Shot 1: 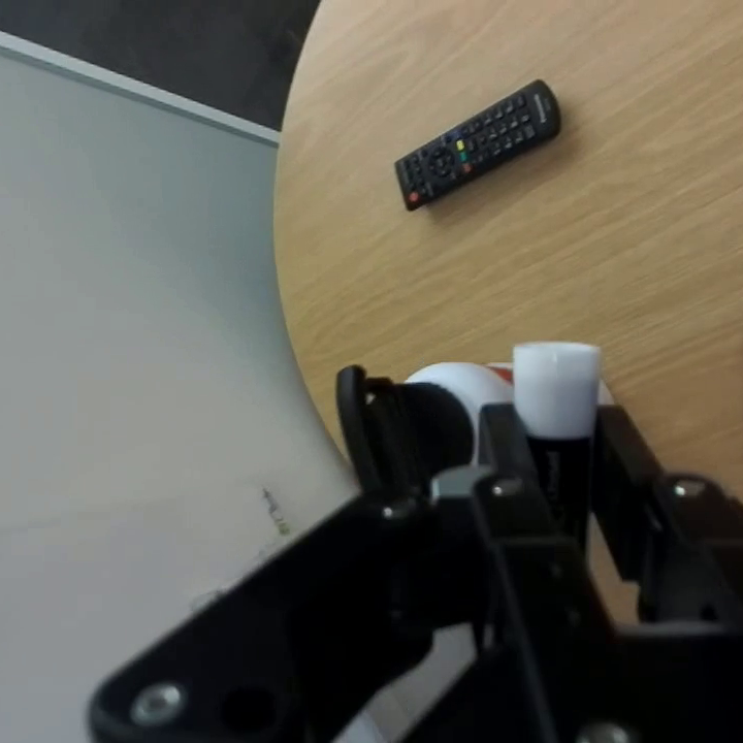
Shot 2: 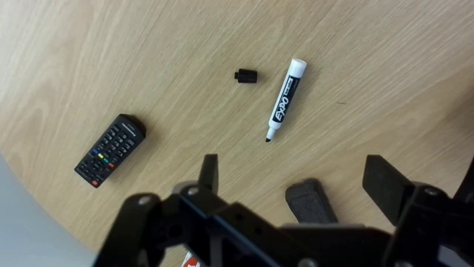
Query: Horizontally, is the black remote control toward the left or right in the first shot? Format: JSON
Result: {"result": "right"}
